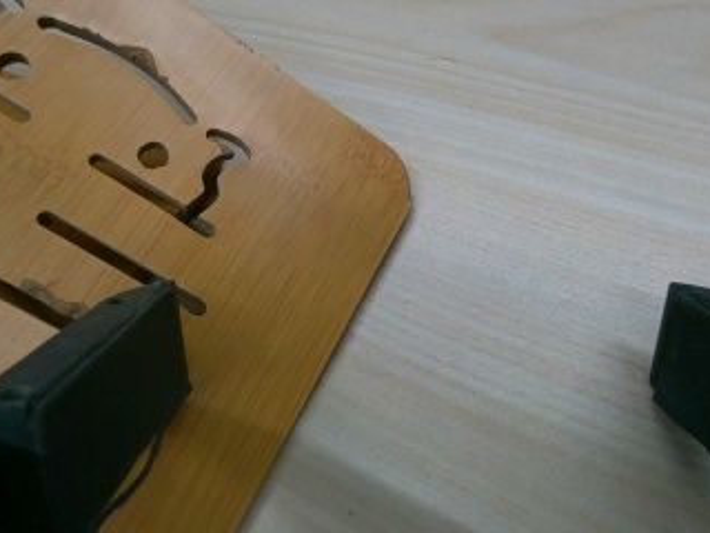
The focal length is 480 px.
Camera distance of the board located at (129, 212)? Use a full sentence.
From the lens, the board located at (129, 212) is about 9.1 centimetres away.
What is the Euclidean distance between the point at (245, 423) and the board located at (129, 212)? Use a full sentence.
The distance from the point at (245, 423) to the board located at (129, 212) is 4.4 centimetres.
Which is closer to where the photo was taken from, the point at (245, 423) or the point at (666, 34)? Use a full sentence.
Of the point at (245, 423) and the point at (666, 34), nearest the camera position is the point at (245, 423).
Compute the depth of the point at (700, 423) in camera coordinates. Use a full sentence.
The point at (700, 423) has a depth from the camera of 7.2 centimetres.
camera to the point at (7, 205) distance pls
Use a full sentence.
Relative to the camera, the point at (7, 205) sits at a depth of 8.5 centimetres.
